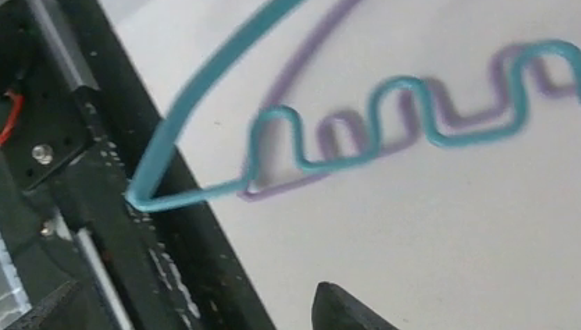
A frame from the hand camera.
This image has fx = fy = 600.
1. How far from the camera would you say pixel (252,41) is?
38.0 cm
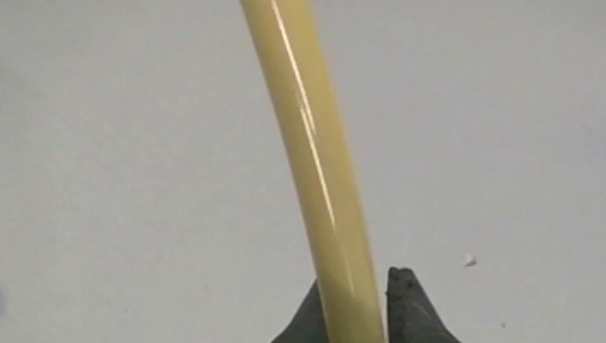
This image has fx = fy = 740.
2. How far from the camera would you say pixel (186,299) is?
27.5 cm
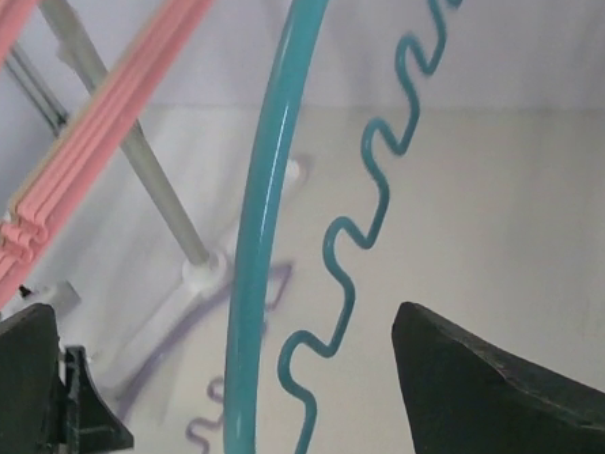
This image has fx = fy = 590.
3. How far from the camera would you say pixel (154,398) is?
61.9 cm
